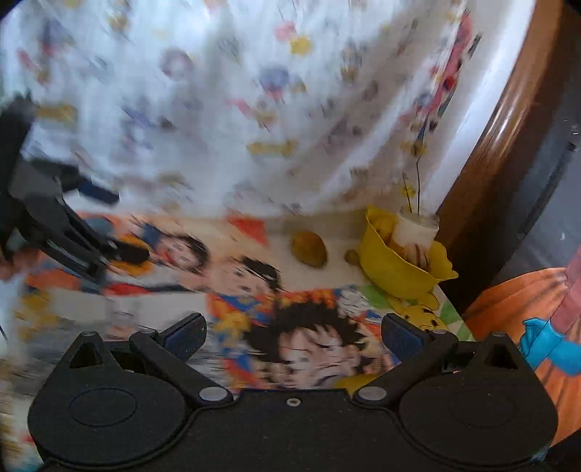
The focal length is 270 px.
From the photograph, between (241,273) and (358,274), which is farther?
(358,274)

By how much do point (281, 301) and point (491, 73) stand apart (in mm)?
647

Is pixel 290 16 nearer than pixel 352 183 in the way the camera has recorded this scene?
Yes

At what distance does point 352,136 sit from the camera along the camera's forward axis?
0.43m

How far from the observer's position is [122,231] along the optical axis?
0.33 m

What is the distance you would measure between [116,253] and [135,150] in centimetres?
13.5

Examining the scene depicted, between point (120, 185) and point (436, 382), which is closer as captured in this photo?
point (436, 382)

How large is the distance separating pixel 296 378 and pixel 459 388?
0.813ft

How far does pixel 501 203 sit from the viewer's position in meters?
0.58

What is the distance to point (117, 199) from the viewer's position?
13.32 inches

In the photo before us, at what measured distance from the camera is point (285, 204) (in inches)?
19.06

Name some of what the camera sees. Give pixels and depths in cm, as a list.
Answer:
- striped fruit [416, 256]: 44.0 cm

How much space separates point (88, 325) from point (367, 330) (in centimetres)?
35.4

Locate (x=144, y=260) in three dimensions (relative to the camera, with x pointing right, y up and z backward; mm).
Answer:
(-187, -15, -309)

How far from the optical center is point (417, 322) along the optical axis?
44.0cm

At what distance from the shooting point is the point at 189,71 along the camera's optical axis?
26.1 cm

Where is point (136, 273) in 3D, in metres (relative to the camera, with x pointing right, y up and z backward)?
(-0.185, -0.029, -0.288)

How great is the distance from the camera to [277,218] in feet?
1.66
